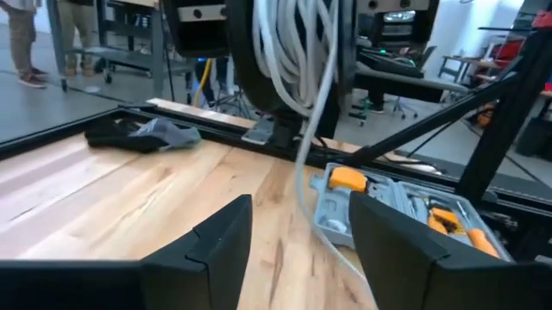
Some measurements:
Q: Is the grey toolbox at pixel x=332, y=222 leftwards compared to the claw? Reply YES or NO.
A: NO.
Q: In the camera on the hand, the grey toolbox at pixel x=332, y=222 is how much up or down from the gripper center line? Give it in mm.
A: Down 159mm.
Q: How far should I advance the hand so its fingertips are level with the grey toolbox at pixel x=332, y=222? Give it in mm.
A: About 233mm.
